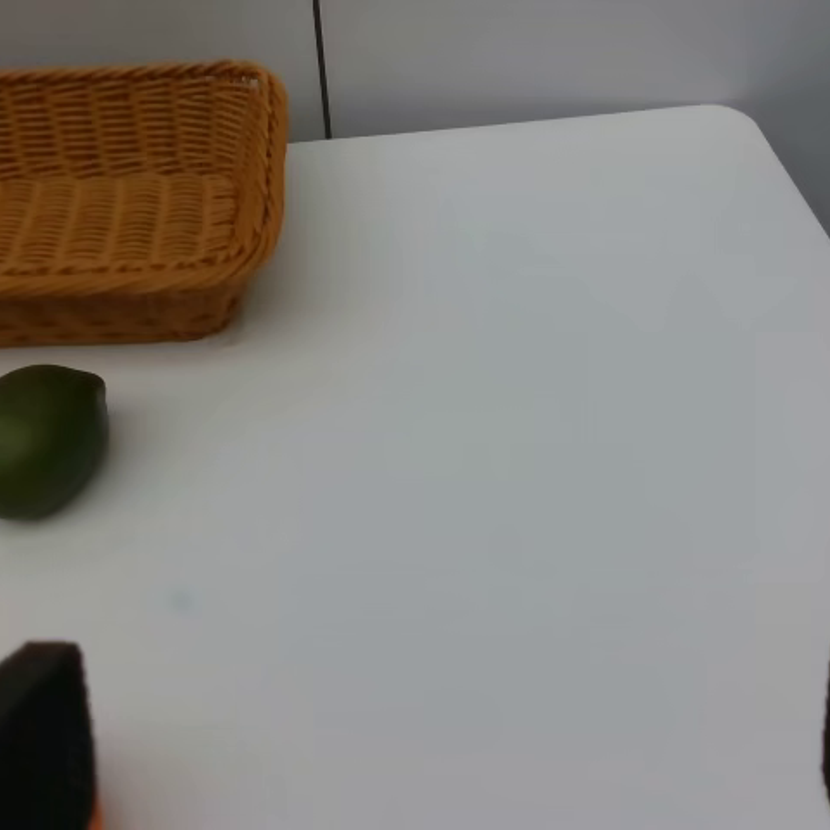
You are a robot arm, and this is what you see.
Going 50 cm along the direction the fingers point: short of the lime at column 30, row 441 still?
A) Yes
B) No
B)
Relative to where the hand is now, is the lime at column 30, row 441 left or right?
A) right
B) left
B)
